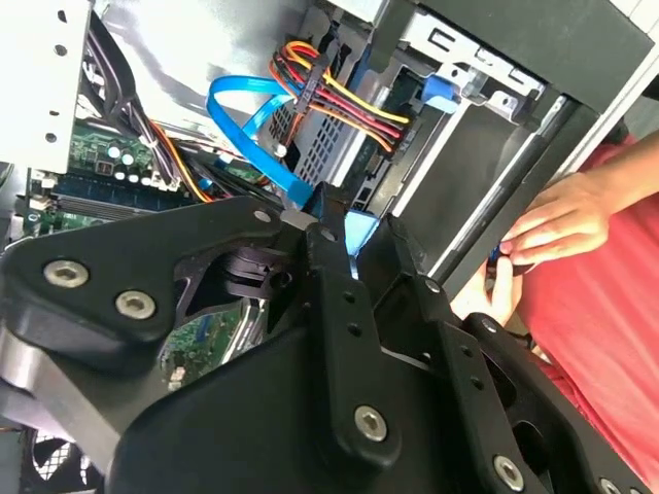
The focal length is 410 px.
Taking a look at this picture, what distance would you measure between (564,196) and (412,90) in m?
0.358

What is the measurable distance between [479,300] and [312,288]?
0.461 m

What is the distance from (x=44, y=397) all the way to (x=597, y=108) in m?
0.238

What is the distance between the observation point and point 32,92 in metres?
0.129

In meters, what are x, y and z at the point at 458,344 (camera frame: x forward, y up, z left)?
(0.093, -0.023, -0.030)

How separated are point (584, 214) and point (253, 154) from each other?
43.0cm

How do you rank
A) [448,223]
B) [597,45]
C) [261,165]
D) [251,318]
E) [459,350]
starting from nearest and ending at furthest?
[459,350], [261,165], [597,45], [448,223], [251,318]

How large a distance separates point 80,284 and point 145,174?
26.0 centimetres

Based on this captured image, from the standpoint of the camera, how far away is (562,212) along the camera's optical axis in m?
0.453

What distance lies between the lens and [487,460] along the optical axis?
65 millimetres

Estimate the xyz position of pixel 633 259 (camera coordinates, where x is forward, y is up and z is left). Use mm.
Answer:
(649, -24, -492)

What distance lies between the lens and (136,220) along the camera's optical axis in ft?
0.280

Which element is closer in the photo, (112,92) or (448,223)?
(112,92)

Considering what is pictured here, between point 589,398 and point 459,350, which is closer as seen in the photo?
point 459,350

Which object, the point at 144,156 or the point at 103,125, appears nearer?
the point at 103,125

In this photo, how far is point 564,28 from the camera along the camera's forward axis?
6.48 inches

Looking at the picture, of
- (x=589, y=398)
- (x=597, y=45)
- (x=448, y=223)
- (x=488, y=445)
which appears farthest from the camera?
(x=589, y=398)

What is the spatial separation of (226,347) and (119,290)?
12.13 inches

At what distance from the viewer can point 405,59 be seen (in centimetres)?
18.2

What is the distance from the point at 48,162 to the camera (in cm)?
14.3

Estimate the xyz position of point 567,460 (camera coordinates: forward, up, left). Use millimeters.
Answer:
(82, -44, -49)

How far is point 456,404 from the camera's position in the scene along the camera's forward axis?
0.249 ft

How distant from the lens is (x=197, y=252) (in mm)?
86
